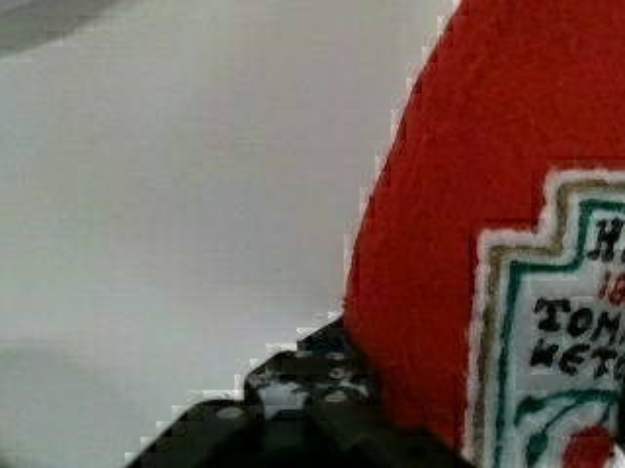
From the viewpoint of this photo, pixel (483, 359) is 4 inches away.
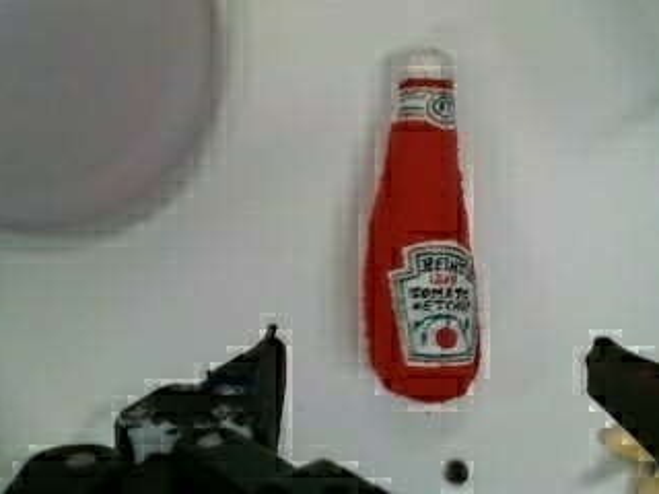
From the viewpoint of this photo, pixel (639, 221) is 16 inches away.
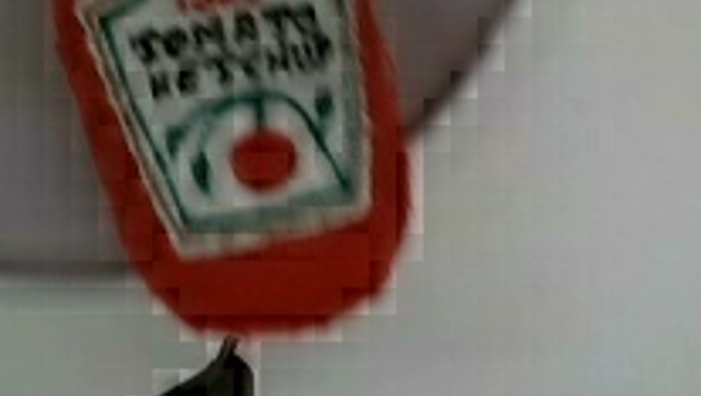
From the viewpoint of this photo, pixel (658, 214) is 10 inches away.
